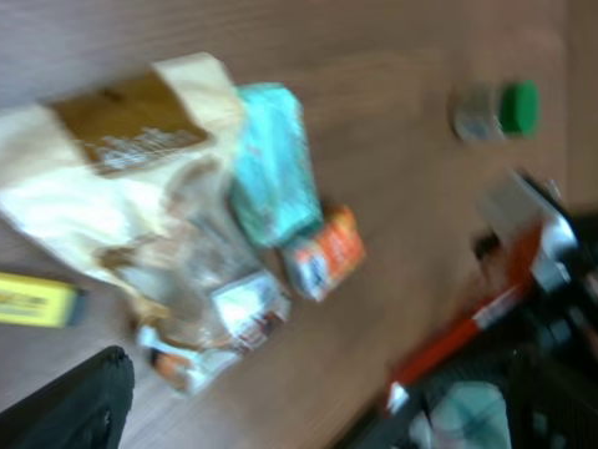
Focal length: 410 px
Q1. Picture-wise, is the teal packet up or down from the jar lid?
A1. Down

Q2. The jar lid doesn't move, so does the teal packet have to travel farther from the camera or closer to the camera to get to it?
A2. Farther

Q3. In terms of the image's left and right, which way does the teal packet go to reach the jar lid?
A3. Right

